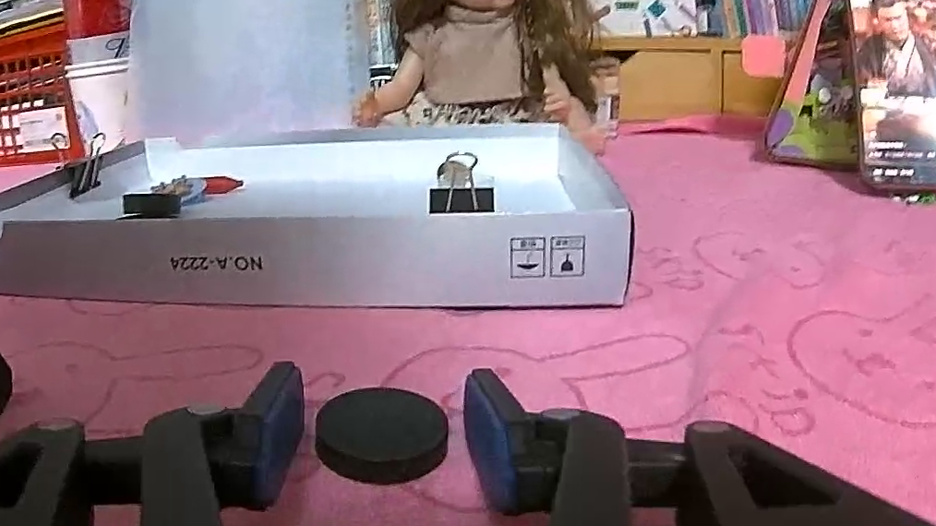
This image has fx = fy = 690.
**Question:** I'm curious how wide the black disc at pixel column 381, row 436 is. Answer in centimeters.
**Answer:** 3.1 centimeters.

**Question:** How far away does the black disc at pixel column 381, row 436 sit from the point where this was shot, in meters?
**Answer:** 0.154 meters.

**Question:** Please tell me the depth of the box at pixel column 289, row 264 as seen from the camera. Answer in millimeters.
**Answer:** 253 millimeters.

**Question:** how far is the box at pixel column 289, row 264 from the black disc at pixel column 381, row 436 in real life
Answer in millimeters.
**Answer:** 110 millimeters.

